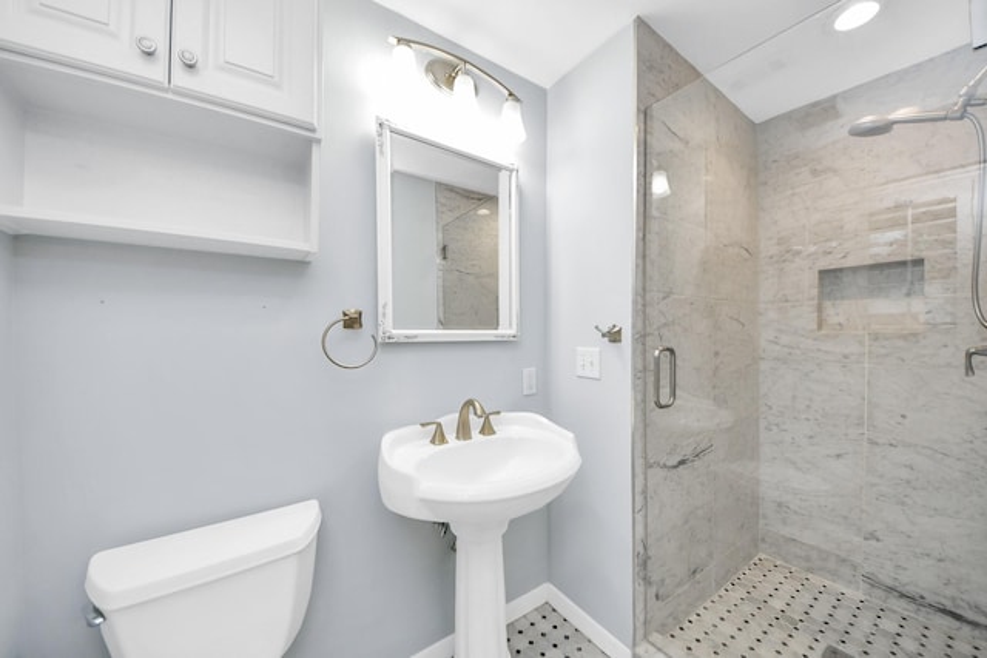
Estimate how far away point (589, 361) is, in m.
1.46
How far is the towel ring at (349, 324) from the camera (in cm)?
113.3
